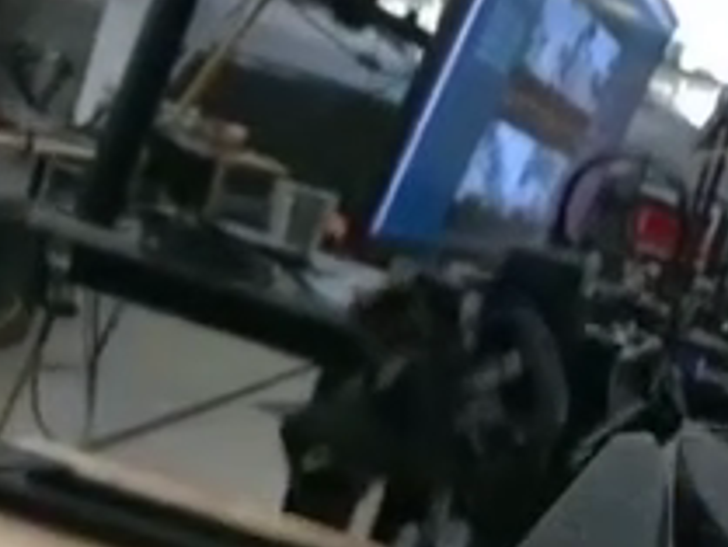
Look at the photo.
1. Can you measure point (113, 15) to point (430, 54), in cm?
approx. 456.0 centimeters
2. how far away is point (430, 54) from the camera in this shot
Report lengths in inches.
approx. 42.0 inches
